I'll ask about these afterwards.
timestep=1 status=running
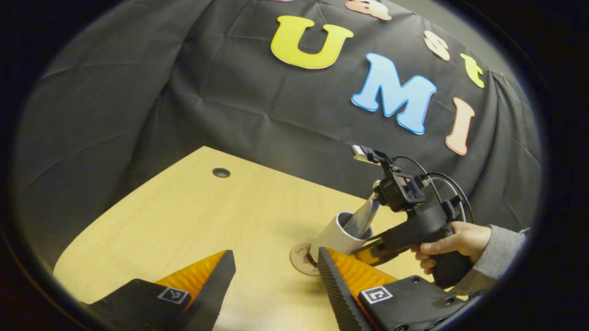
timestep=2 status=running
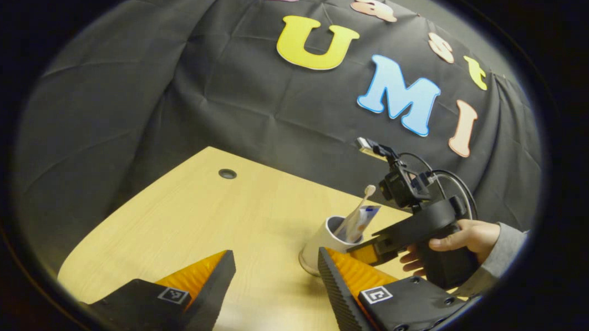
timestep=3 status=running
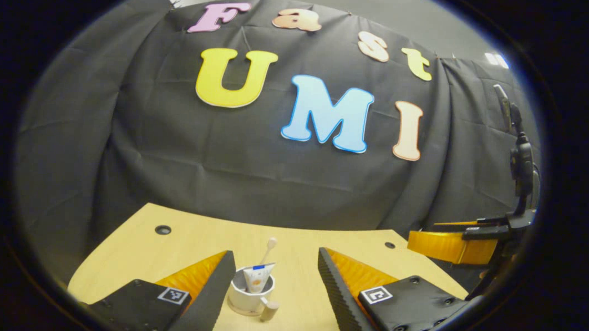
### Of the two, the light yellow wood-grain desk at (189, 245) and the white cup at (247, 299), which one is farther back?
the light yellow wood-grain desk

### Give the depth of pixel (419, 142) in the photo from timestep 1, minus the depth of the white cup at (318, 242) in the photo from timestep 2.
425 mm

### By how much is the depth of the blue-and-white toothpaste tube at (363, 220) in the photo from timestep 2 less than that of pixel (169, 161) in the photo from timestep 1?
589 mm

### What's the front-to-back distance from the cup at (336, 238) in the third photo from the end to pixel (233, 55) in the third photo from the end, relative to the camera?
347 mm

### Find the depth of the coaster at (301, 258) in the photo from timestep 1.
322 mm

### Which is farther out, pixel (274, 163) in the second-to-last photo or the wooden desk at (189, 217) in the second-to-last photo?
pixel (274, 163) in the second-to-last photo

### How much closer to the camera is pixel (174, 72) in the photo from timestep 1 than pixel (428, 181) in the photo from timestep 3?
244 mm

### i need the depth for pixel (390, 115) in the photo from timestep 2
712 mm

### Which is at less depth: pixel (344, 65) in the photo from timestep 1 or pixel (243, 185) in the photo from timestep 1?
pixel (243, 185) in the photo from timestep 1

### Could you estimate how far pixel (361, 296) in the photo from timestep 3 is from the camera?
65 mm

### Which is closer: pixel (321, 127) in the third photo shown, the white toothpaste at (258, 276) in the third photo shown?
the white toothpaste at (258, 276) in the third photo shown

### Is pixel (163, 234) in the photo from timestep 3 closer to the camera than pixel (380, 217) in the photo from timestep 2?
yes

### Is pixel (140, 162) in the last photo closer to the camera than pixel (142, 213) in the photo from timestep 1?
no

